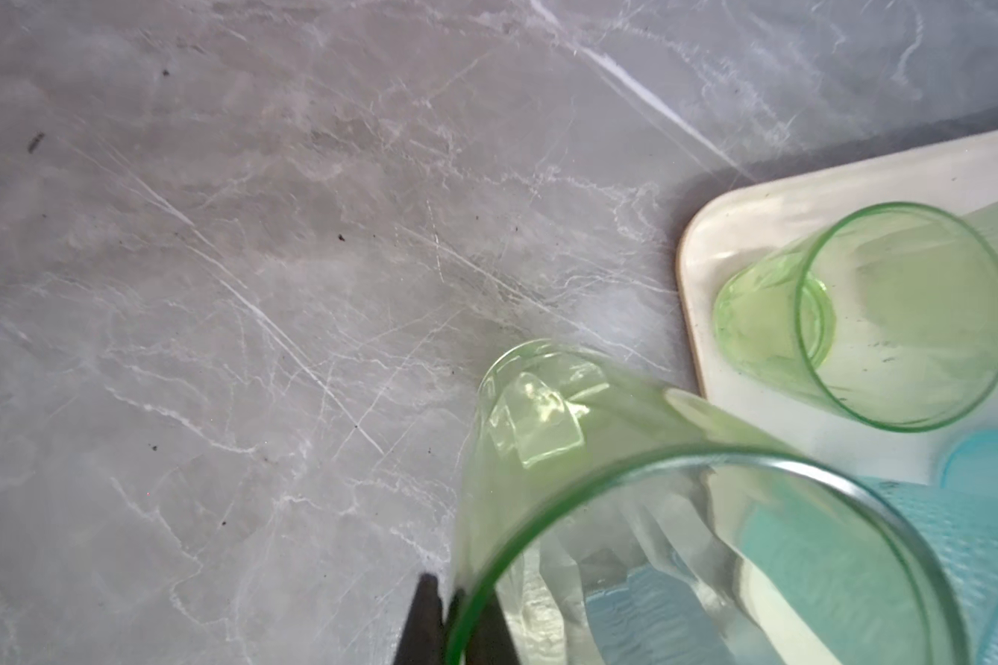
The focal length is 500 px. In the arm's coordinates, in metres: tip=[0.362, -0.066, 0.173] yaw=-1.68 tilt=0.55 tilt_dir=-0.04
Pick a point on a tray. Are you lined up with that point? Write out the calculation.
Tray: pixel (968, 173)
Spot straight below the gripper: (464, 454)
Offset right in the picture ≈ 0.250 m
Offset up in the picture ≈ 0.130 m
Picture right, in the arm's axes = (cos(yaw), sin(yaw)) = (cos(-1.68), sin(-1.68)) = (-0.109, -0.994)
Picture up, in the arm's axes = (-sin(yaw), cos(yaw)) = (0.994, -0.109)
Move = offset right · picture right + offset up · picture up = 0.250 · (-0.109, -0.994) + 0.130 · (0.994, -0.109) = (0.102, -0.263) m
Target = tip + move = (0.362, -0.066) + (0.102, -0.263) = (0.464, -0.329) m
Length of the move = √(0.102² + (-0.263)²) = 0.282 m
Lined up (within 0.02 m)? 0.282 ≥ 0.02, so no
